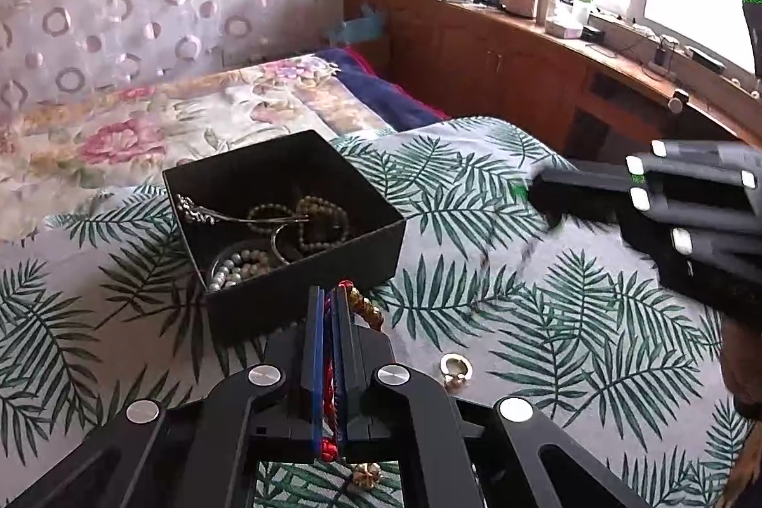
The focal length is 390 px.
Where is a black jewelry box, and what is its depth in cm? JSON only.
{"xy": [283, 168], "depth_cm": 31.8}
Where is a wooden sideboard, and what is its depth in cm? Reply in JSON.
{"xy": [467, 60], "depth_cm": 149.7}
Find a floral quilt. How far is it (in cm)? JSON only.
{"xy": [58, 326], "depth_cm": 22.3}
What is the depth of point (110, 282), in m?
0.26
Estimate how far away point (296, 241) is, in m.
0.28
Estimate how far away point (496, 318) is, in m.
0.24
